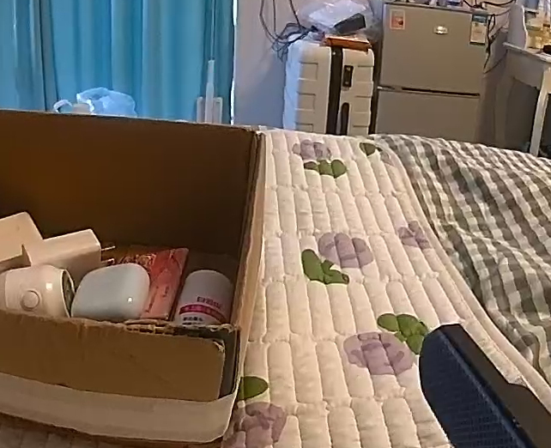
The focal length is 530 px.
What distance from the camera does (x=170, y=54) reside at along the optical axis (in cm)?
211.6

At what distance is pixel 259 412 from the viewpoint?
0.909ft

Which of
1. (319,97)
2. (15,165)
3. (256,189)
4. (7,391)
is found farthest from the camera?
(319,97)

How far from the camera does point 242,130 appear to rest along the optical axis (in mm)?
347

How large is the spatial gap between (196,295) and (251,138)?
0.110m

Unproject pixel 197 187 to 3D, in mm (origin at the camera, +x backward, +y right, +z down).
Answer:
(-373, -55, -26)

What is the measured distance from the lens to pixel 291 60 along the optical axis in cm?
180.1

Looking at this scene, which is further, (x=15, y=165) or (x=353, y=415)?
(x=15, y=165)

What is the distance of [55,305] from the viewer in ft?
0.948

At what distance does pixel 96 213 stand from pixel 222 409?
0.205 meters

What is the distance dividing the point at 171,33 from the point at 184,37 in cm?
5.7

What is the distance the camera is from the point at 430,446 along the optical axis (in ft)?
0.801

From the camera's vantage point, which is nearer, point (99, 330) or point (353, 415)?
point (99, 330)

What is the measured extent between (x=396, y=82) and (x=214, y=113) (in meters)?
0.824

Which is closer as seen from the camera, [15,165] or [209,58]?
[15,165]

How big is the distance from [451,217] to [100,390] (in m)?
0.363

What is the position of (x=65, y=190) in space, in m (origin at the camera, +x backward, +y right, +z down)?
(-0.373, -0.156, -0.024)

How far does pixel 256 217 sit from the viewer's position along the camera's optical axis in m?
0.270

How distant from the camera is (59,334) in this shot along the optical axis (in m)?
0.202

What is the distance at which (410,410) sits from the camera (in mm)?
267

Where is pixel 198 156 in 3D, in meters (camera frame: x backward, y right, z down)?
(-0.359, -0.052, -0.046)

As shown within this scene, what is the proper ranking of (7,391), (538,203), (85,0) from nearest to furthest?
1. (7,391)
2. (538,203)
3. (85,0)

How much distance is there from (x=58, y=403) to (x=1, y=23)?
6.655 ft
